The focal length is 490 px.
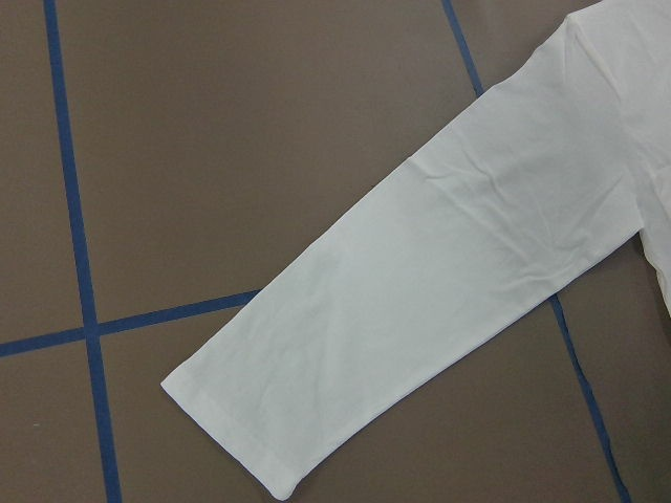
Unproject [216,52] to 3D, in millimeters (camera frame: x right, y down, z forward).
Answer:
(-115, -194, 470)

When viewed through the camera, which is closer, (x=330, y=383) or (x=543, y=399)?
(x=330, y=383)

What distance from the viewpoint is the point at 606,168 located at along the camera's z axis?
50.9 centimetres

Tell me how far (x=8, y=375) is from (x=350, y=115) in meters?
0.362

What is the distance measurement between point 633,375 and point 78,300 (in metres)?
0.492

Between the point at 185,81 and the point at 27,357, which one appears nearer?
the point at 27,357

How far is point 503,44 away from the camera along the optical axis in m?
0.535

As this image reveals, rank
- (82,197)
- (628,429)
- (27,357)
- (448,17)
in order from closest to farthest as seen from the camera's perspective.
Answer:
(27,357) < (82,197) < (628,429) < (448,17)

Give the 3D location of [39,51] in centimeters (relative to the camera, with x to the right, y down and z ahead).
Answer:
(-26.9, -18.3, 43.9)

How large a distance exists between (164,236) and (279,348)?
0.136m

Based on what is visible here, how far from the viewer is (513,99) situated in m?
0.514

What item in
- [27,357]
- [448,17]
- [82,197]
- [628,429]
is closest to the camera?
[27,357]

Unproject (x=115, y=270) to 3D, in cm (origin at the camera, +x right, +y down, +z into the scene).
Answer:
(-18.0, 1.4, 39.8)

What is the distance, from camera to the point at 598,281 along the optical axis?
1.550 feet

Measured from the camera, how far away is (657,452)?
17.12 inches

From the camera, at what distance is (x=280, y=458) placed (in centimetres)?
37.9

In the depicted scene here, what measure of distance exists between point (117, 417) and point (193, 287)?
0.370 ft

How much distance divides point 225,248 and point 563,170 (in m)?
0.347

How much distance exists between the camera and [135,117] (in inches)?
17.21

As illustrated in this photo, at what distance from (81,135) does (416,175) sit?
0.304m

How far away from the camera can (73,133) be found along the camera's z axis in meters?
0.423

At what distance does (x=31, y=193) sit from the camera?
0.403 meters
